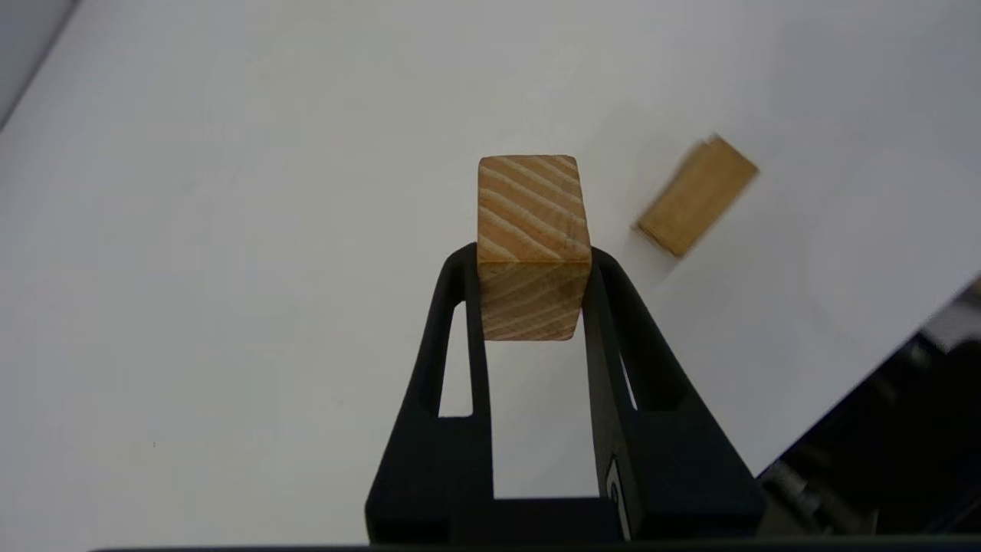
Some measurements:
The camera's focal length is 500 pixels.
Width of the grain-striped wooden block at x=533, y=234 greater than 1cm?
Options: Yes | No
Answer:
Yes
